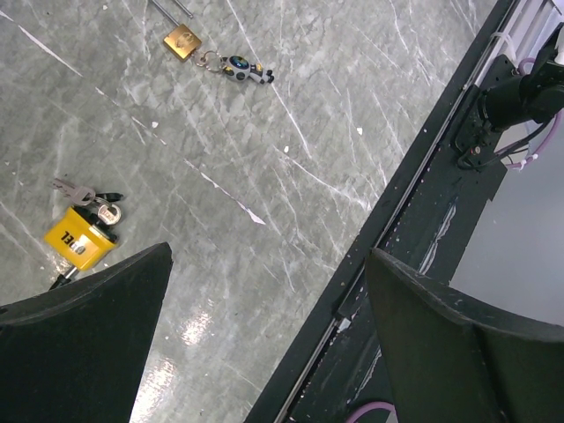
Can you tell how far the surface at 233,71 is from the camera?
Approximately 13.9 inches.
What depth would a depth sensor at the camera report for the surface at 117,145?
Approximately 12.9 inches.
Looking at this photo, is the surface at 230,279 or the surface at 550,257 farther from where the picture was taken?
The surface at 550,257.
How far is the surface at 202,46 from where the picture was taken?
Approximately 14.4 inches.
At what distance from the camera does the surface at 135,40 appear?
Approximately 13.4 inches.
Estimate how far from the lens the surface at 448,254 is.
Approximately 18.5 inches.
